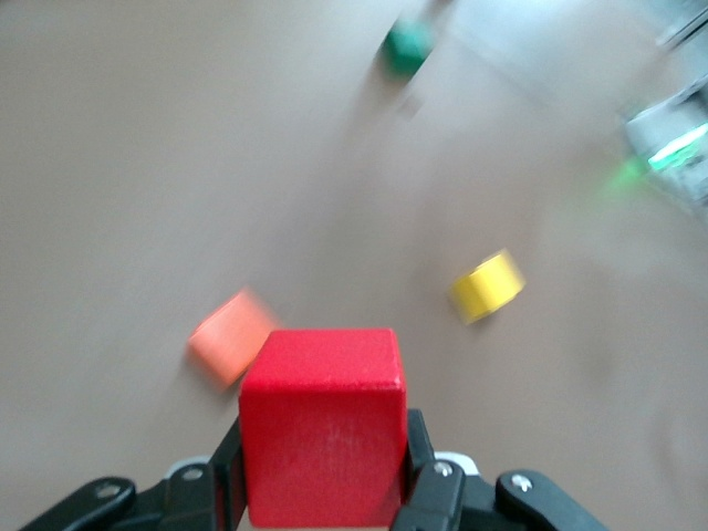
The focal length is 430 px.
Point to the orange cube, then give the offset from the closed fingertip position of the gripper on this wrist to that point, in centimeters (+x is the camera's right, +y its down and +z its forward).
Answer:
(229, 336), offset (-9.2, -0.9, 17.9)

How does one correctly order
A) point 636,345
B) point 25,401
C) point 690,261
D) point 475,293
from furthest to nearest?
1. point 690,261
2. point 636,345
3. point 475,293
4. point 25,401

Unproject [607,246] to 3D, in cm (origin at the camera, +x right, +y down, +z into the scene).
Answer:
(42.0, -4.1, 71.5)

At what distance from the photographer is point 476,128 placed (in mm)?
678

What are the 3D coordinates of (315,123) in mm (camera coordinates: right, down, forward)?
(-52, -184, 535)

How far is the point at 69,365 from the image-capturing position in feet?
1.08

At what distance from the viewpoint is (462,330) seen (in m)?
0.51

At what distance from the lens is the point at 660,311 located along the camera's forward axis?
707mm

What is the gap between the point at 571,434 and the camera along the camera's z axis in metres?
0.52

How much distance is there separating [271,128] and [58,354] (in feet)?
1.04

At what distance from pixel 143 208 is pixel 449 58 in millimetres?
572

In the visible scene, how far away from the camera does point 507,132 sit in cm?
71.4

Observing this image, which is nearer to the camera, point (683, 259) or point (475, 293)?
point (475, 293)

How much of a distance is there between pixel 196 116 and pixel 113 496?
440mm

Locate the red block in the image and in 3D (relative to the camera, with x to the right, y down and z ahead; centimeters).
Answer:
(321,426), at (-1.1, 4.7, 12.8)

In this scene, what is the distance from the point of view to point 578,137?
81.4cm

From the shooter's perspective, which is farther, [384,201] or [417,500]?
[384,201]

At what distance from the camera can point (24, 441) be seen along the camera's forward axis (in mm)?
300

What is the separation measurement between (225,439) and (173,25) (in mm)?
525
